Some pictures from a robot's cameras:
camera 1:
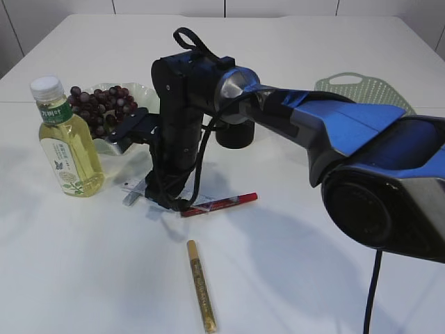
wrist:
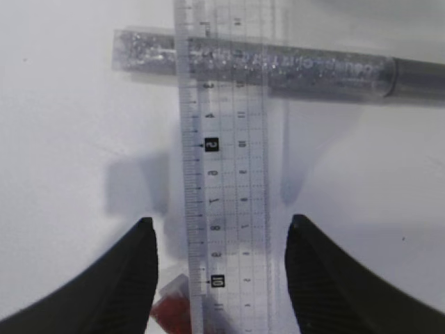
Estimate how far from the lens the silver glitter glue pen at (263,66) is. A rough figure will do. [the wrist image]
5 inches.
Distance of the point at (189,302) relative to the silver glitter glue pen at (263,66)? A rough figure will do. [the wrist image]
4 inches.
